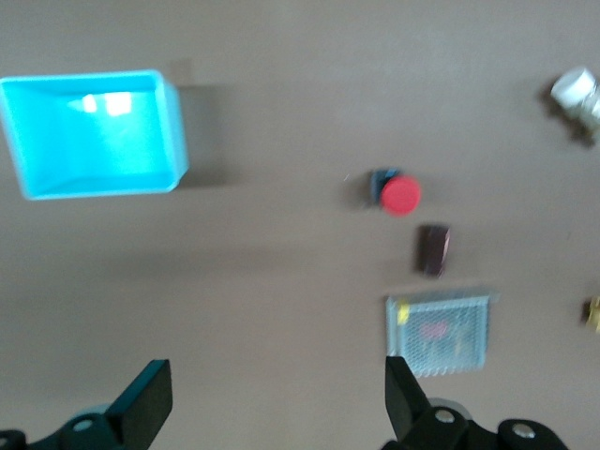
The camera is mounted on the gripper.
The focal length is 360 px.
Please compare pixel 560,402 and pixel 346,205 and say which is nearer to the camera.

Pixel 346,205.

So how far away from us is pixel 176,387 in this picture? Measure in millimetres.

498 mm.

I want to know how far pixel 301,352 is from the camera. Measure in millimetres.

489 mm.

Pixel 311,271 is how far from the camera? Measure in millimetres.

456 mm.

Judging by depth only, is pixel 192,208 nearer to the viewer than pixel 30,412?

Yes.

